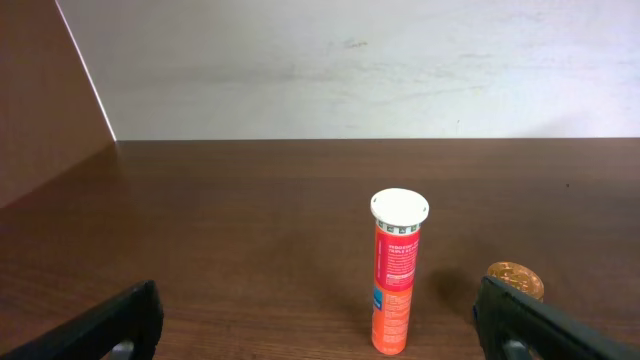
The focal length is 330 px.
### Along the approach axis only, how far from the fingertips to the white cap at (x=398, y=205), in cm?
roughly 9.2 cm

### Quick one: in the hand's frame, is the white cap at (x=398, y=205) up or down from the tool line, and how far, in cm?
down: 2.4 cm

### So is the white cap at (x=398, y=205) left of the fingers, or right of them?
right

